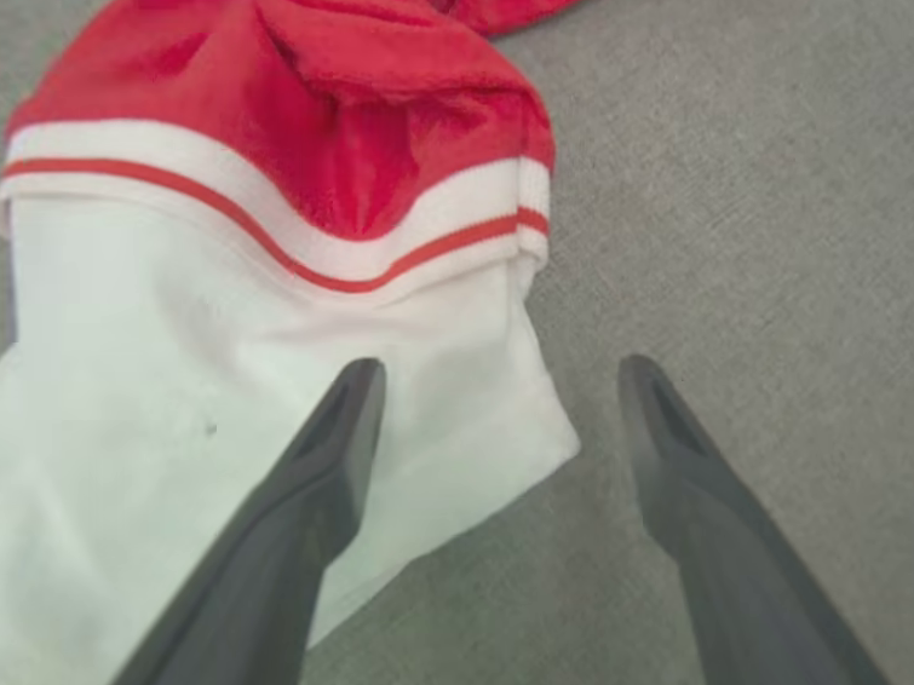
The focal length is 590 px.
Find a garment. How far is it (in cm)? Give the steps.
Position in the image: (270, 202)
Edge pixels: (16, 315), (549, 379)
Span in the image = √((549 - 16)² + (379 - 315)²) = 537 px
True span ≈ 11.1 cm
Distance from the camera = focal length × true span / span in the image = 590 × 11.1 / 537 = 12.2 cm
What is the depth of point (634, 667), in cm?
13.4
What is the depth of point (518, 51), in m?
0.177
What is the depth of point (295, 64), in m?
0.134
